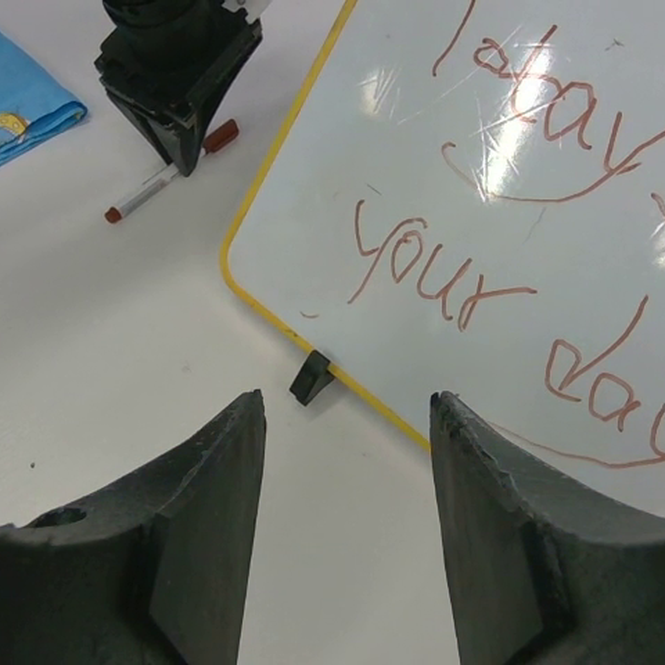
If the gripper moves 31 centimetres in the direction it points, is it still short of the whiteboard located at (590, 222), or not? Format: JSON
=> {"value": false}
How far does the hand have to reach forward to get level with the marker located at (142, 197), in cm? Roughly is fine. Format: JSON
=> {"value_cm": 28}
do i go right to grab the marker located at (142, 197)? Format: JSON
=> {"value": false}
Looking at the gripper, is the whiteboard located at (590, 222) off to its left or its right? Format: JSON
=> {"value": "right"}
